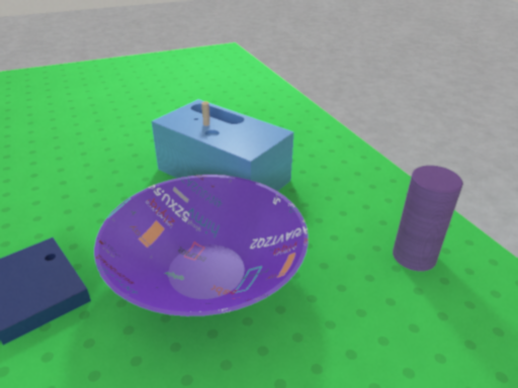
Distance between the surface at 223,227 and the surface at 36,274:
15.8 cm
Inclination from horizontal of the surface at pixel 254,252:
39 deg
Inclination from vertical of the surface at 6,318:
90 deg
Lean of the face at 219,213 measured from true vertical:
50 deg
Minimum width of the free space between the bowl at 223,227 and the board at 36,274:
2.9 cm
